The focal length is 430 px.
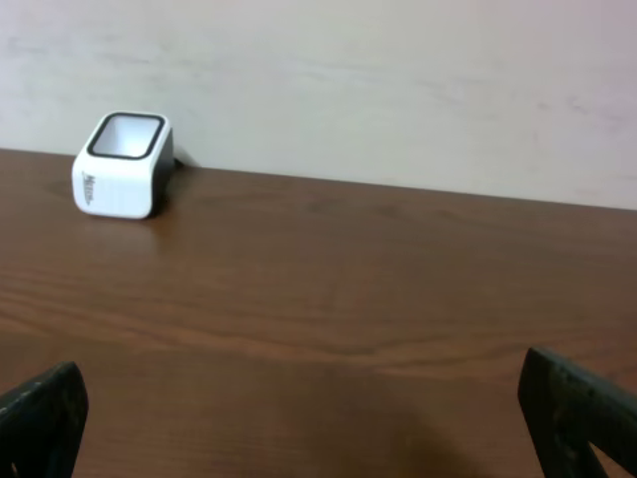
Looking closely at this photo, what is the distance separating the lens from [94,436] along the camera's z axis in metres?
0.252

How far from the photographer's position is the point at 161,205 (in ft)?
1.665

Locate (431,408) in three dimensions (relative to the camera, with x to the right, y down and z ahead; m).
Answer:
(0.078, 0.116, 0.300)

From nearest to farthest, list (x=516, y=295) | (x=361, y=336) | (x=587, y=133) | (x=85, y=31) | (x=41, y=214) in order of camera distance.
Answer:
(x=361, y=336), (x=516, y=295), (x=41, y=214), (x=85, y=31), (x=587, y=133)

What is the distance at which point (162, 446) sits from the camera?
0.253 meters

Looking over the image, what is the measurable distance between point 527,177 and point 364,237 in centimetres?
27.3

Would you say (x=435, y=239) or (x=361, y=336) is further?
(x=435, y=239)

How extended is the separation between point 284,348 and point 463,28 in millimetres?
425

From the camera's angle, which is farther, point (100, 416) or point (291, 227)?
point (291, 227)

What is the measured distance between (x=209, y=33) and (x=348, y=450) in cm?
48.3

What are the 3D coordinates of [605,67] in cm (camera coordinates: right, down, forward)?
(34.3, -20.6, 53.1)

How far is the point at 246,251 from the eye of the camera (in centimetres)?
44.1

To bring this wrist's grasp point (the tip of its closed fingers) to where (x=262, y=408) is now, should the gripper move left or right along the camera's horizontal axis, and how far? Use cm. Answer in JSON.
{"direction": "left", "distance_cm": 3.2}

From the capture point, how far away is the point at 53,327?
0.324 metres

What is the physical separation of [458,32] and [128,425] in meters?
0.523

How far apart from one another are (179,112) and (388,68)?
278mm

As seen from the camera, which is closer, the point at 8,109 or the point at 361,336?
the point at 361,336

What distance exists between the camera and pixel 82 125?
22.96 inches

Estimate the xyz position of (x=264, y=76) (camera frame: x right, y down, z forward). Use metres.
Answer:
(-0.069, -0.207, 0.544)

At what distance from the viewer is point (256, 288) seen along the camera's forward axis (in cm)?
39.1

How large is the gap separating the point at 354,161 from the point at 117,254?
0.334 meters

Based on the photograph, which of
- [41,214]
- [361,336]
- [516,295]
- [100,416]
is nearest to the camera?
[100,416]

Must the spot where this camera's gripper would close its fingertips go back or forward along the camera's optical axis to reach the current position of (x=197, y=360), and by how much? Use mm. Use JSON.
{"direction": "forward", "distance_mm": 217}

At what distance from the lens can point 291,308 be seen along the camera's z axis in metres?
0.373

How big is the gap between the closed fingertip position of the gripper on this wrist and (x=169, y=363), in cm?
24.3

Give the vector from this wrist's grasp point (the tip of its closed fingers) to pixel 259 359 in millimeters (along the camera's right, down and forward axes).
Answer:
(-39, 55, 225)

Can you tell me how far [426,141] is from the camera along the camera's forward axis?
1.911ft
